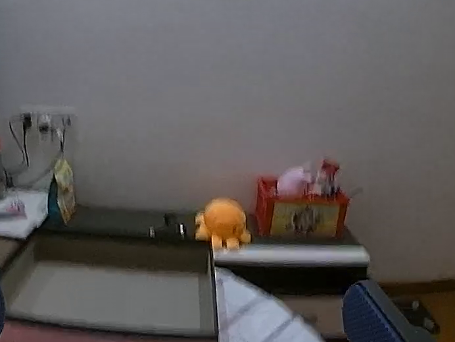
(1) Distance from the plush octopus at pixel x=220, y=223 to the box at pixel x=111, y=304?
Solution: About 0.860m apart.
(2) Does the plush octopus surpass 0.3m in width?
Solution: No
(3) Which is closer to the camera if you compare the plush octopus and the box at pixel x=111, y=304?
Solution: Looks like the box.
